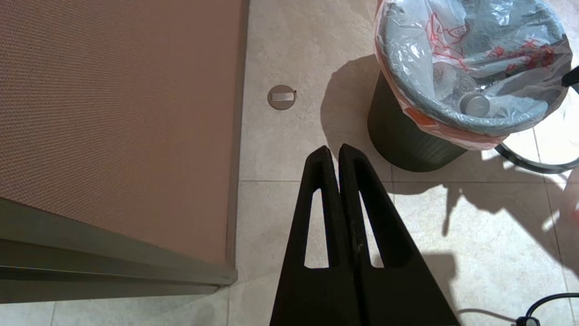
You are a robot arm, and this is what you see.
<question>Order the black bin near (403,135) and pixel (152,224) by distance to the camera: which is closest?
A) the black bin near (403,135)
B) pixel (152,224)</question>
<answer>B</answer>
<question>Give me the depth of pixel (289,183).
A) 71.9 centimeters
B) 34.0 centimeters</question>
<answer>A</answer>
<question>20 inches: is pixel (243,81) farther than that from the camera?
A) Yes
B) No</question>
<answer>A</answer>
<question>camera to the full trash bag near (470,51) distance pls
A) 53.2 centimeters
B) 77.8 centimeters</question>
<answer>A</answer>
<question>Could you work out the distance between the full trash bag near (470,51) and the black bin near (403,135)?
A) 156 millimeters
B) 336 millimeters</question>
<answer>A</answer>
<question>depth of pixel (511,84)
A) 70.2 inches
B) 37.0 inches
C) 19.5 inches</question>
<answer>C</answer>
